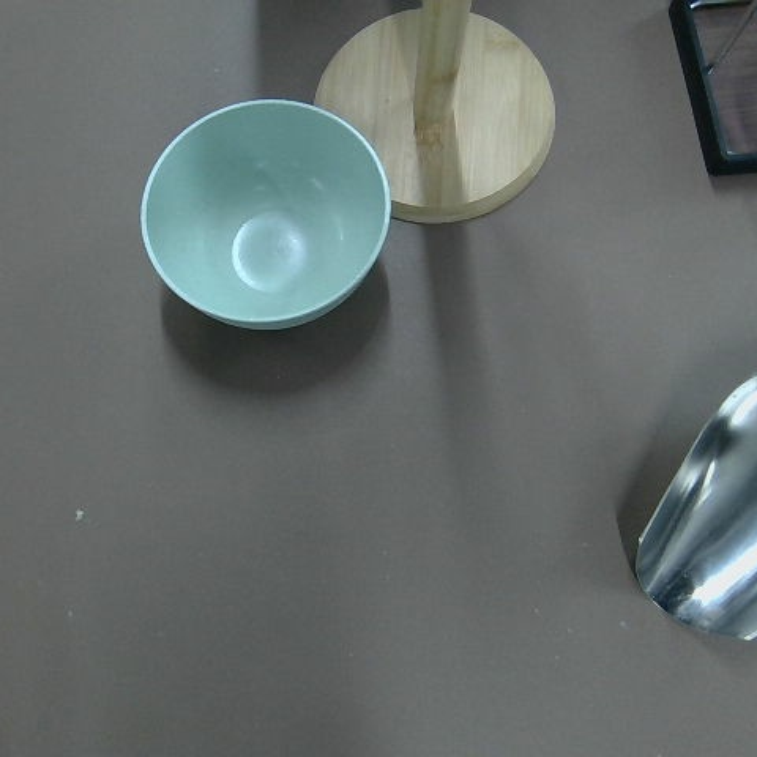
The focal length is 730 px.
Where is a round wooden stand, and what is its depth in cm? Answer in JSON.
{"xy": [450, 98], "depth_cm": 43.0}
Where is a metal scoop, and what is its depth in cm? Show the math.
Position in the image: (727, 560)
Edges: (727, 398), (727, 634)
Apparent span = 634 - 398 = 236 px
Real span ≈ 11.6 cm
Depth = focal length * real span / apparent span = 730 * 11.6 / 236 = 35.9 cm
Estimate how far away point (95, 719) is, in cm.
37.7
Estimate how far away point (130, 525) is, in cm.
40.3
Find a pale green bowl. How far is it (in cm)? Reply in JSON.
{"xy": [264, 212], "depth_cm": 43.8}
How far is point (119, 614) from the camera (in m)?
0.39
